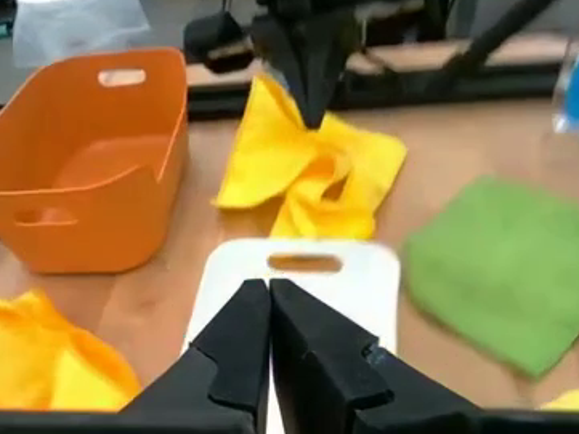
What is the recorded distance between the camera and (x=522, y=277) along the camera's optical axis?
1.416ft

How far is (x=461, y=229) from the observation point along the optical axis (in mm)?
469

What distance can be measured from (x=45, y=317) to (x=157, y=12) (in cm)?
321.5

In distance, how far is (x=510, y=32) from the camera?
630 mm

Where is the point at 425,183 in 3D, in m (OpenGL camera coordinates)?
(0.139, 0.035, -0.563)

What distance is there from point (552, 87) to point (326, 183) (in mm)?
351

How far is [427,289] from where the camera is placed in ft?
1.427

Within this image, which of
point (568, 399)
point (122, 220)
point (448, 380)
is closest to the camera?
point (568, 399)

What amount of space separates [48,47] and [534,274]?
7.372ft

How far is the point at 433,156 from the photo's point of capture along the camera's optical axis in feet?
1.966

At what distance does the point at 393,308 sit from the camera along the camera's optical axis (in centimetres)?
36.9

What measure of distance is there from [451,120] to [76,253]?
17.99 inches

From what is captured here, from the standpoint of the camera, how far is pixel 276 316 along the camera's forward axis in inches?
3.72

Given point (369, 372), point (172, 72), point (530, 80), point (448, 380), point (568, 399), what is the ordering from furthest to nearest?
point (530, 80) → point (172, 72) → point (448, 380) → point (568, 399) → point (369, 372)

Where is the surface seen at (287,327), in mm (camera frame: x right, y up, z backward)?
(-1, -19, -90)

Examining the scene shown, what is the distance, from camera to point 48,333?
0.401 m

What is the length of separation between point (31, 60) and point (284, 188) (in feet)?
7.168

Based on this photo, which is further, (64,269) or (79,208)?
(64,269)

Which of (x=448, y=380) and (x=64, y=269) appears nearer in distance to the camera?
(x=448, y=380)

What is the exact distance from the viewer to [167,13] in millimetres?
3221

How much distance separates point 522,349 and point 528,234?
0.113 metres

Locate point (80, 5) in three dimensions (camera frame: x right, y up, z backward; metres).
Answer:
(-0.847, 0.861, -2.021)

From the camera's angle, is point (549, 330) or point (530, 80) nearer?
point (549, 330)
